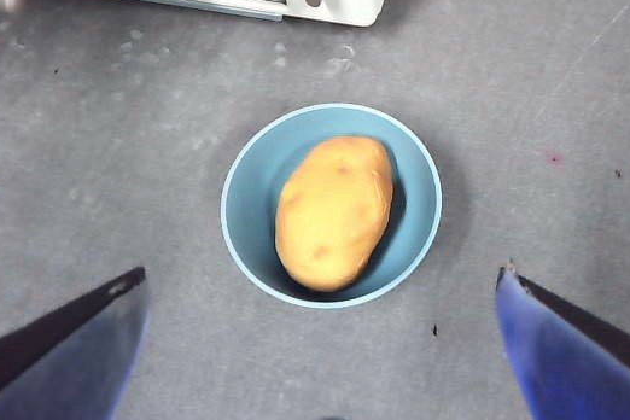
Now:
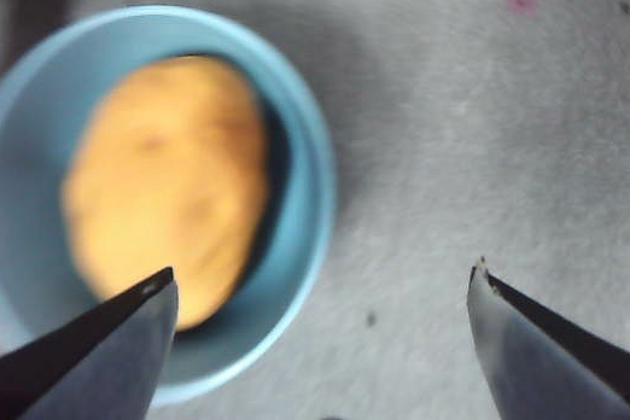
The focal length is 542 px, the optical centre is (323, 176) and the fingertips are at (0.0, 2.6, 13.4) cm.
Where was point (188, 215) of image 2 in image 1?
[355, 210]
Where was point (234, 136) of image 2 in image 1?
[382, 181]
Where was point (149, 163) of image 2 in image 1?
[341, 178]
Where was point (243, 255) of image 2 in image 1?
[368, 253]
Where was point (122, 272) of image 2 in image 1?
[309, 235]
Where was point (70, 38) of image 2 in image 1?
[298, 113]
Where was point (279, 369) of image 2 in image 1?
[365, 351]
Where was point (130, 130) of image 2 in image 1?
[333, 161]
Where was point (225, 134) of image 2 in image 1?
[379, 177]
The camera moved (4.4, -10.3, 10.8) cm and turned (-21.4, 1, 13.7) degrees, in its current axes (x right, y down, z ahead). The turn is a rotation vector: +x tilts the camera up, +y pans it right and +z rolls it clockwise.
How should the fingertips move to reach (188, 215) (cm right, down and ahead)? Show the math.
Match in image 1: (355, 210)
Lens distortion: small
With the camera's turn undone = (355, 210) rotated by (21.4, -1, -13.7) degrees = (329, -4)
Disparity in y = -4 - 215 = -219 px
Pixels from centre = -4 - 176 = -180 px
Depth = (focal length * move down - pixels from centre * move ahead) / disparity = (542 * (-10.3) - (-180) * 10.8) / (-219) = (-5582.6 - (-1944)) / (-219) = -3638.6 / (-219) = 16.6 cm
Right of the camera = (x - centre x) * depth / focal length = (188 - 323) * 16.6 / 542 = -4.1 cm
Down from the camera = (y - centre y) * depth / focal length = (215 - 176) * 16.6 / 542 = 1.2 cm
From the fingertips = (right, down, depth) - fingertips = (-4.1, 1.2, 16.6) - (0.0, 2.6, 13.4) = (-4.1, -1.4, 3.2) cm
Would the fingertips close on that exact spot? no
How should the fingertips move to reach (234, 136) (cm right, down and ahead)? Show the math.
Match in image 1: (382, 181)
Lens distortion: small
With the camera's turn undone = (382, 181) rotated by (21.4, -1, -13.7) degrees = (350, -43)
Disparity in y = -43 - 136 = -179 px
Pixels from centre = -43 - 176 = -219 px
Depth = (focal length * move down - pixels from centre * move ahead) / disparity = (542 * (-10.3) - (-219) * 10.8) / (-179) = (-5582.6 - (-2365.2)) / (-179) = -3217.4 / (-179) = 18.0 cm
Right of the camera = (x - centre x) * depth / focal length = (234 - 323) * 18.0 / 542 = -3.0 cm
Down from the camera = (y - centre y) * depth / focal length = (136 - 176) * 18.0 / 542 = -1.3 cm
From the fingertips = (right, down, depth) - fingertips = (-3.0, -1.3, 18.0) - (0.0, 2.6, 13.4) = (-3.0, -3.9, 4.6) cm
Would the fingertips close on that exact spot? no
